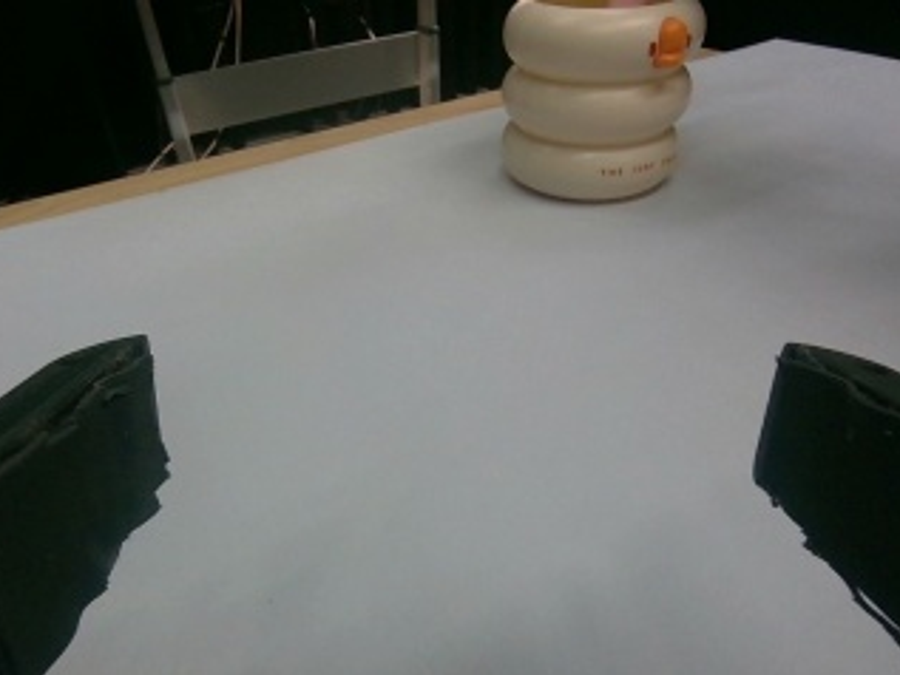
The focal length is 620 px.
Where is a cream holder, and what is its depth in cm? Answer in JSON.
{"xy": [597, 83], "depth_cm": 30.7}
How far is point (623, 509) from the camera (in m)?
0.186
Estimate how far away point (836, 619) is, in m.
0.156
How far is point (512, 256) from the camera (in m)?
0.307
